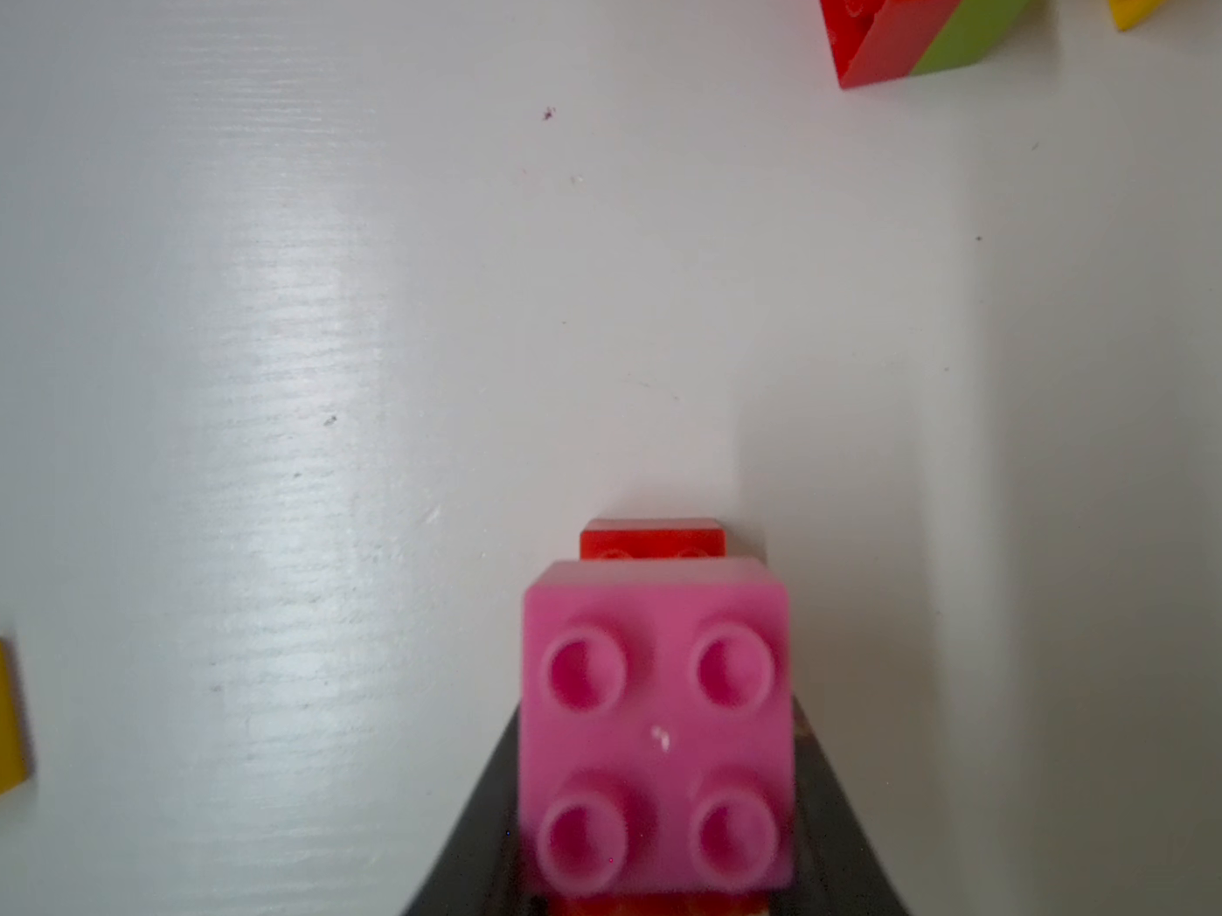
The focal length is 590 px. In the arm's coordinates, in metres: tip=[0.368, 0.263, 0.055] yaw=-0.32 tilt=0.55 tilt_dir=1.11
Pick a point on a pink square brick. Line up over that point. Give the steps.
Pink square brick: at (657, 794)
Where the gripper would land: (652, 739)
Offset right in the picture ≈ -0.002 m
Offset up in the picture ≈ 0.006 m, after correcting for the viewing angle (in raw pixels, the point is below the landing spot)
Picture right, in the arm's axes = (cos(yaw), sin(yaw)) = (cos(-0.32), sin(-0.32)) = (0.949, -0.315)
Picture up, in the arm's axes = (-sin(yaw), cos(yaw)) = (0.315, 0.949)
Move = offset right * picture right + offset up * picture up = -0.002 * (0.949, -0.315) + 0.006 * (0.315, 0.949) = (0.000, 0.006) m
Target = tip + move = (0.368, 0.263) + (0.000, 0.006) = (0.368, 0.269) m
Length of the move = sqrt(0.000^2 + 0.006^2) = 0.006 m
Lined up before moving (within 0.02 m)? 0.006 < 0.02, so yes
